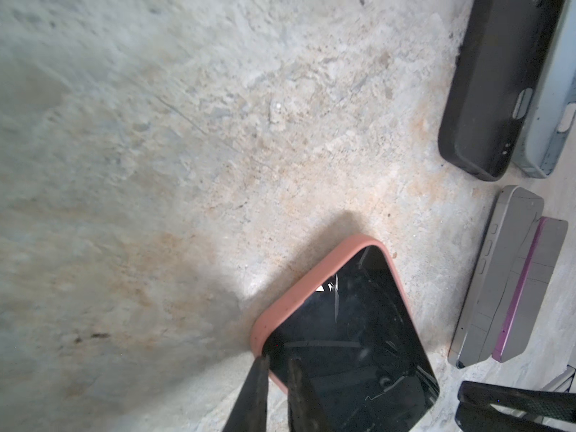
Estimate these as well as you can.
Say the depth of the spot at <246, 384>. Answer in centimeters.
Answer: 7.4 cm
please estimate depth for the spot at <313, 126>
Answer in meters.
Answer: 0.103 m
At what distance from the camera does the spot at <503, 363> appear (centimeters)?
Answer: 28.5 cm
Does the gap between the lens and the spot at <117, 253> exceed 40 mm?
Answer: Yep
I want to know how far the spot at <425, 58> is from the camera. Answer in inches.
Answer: 5.1 in
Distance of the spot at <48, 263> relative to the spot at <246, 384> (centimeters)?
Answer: 6.7 cm
